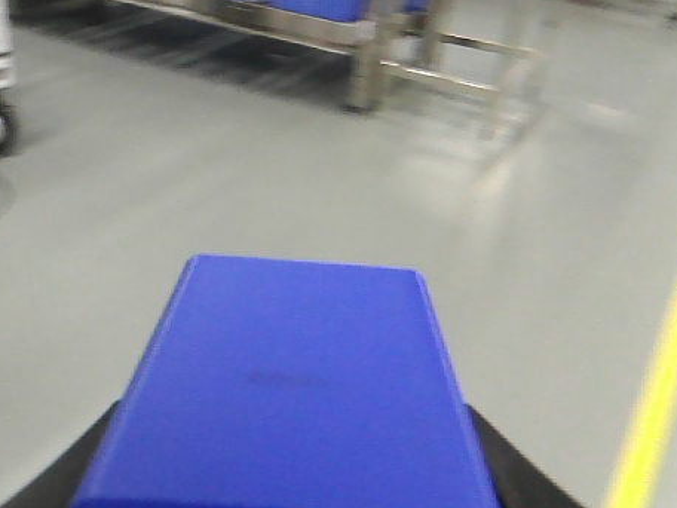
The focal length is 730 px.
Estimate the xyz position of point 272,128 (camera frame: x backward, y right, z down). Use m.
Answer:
(-2.780, -0.250, -0.475)

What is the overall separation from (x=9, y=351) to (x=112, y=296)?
286mm

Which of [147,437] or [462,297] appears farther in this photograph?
[462,297]

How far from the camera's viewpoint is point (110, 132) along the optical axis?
8.572 feet

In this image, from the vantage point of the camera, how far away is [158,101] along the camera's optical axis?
2.907 metres

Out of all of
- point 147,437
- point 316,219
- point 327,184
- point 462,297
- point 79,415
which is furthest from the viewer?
point 327,184

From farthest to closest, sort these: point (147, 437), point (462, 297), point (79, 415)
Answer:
1. point (462, 297)
2. point (79, 415)
3. point (147, 437)

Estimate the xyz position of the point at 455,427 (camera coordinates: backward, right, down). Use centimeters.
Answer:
(-9.2, 1.4, 2.2)

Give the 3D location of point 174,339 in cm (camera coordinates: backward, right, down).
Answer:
(-10.4, -2.4, 1.2)

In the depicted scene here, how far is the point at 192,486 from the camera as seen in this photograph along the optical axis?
79mm

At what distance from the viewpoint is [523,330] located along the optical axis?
73.18 inches

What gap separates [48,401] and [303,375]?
1.537 meters

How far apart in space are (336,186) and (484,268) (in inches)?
23.33

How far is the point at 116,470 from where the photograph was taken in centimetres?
8.0

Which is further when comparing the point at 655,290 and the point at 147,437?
the point at 655,290

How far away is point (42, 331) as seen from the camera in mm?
1663

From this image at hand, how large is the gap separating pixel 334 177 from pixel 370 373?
2.395 meters

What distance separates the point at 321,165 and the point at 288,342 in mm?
2462

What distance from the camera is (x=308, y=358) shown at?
0.103m

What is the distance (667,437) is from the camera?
159.2 centimetres

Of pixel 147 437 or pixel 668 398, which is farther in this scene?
pixel 668 398

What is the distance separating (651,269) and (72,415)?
1.619 meters

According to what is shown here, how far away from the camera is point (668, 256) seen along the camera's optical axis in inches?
88.43
